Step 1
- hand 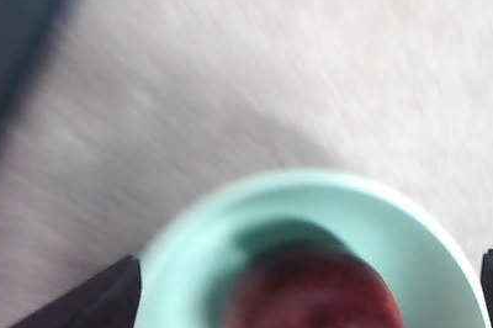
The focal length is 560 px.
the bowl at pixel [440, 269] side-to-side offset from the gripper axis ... Right by 41 millimeters
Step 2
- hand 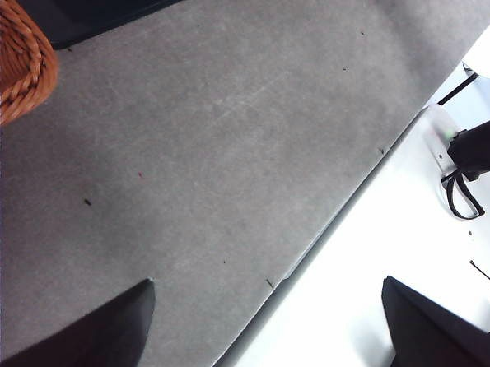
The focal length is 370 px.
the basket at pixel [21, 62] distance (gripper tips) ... 208 millimeters
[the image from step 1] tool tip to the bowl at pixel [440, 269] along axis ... 55 millimeters
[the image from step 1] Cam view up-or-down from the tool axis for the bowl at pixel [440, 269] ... Down
